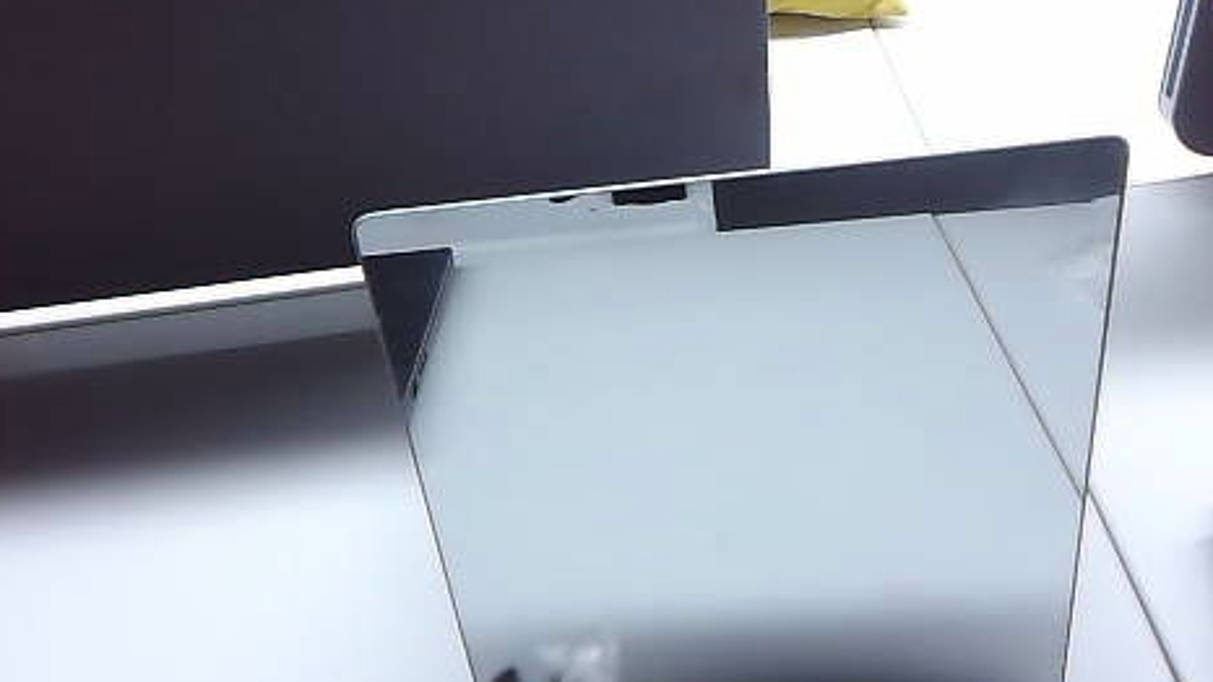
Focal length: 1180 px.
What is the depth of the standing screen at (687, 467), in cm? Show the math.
Physical size ≈ 19.4 cm
Edge pixels: (425, 495), (1093, 426)
Size in pixels = √((1093 - 425)² + (495 - 426)²) = 672 px
Distance from the camera = focal length × physical size / size in pixels = 1180 × 19.4 / 672 = 34.1 cm
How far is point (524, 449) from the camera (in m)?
0.337
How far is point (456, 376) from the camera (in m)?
0.321
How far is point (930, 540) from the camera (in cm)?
36.6
